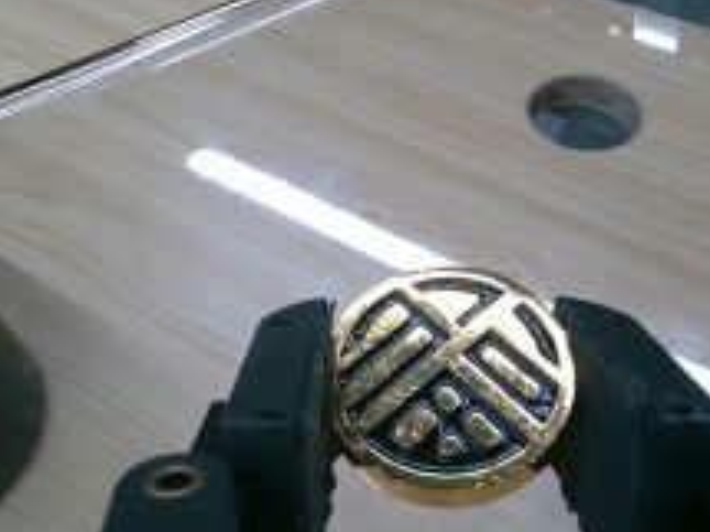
camera range to point 629,249 (centimeters): 27.2
viewer distance to point 127,332 (centimeters): 26.4
range to point 569,143 (centimeters): 31.3
Distance (point 183,190, point 569,143) (centimeters): 16.8
depth reading for point 440,325 (centimeters): 9.6
range to point 183,190 (centimeters): 30.7
